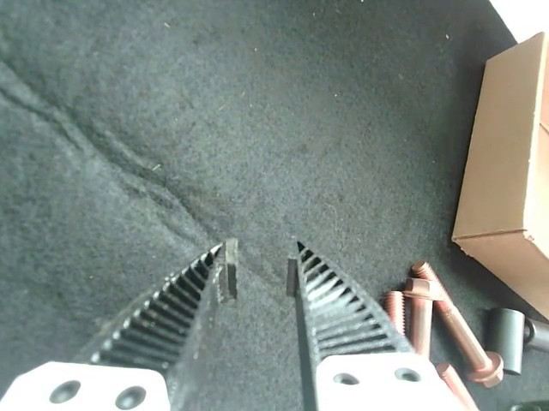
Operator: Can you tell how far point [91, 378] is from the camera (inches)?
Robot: I'd say 2.8 inches.
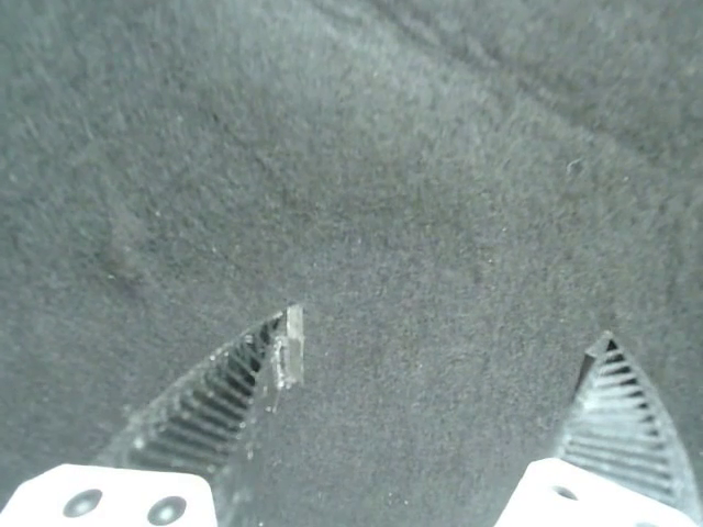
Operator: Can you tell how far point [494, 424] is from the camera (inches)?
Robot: I'd say 5.9 inches.
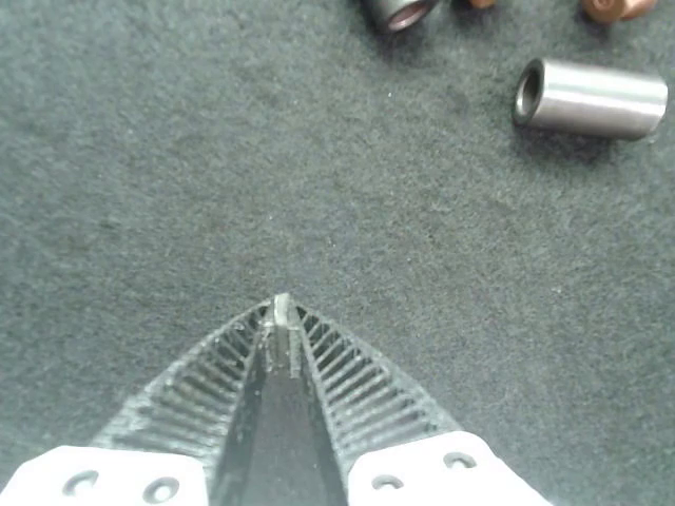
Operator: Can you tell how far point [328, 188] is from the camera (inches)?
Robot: I'd say 5.0 inches.
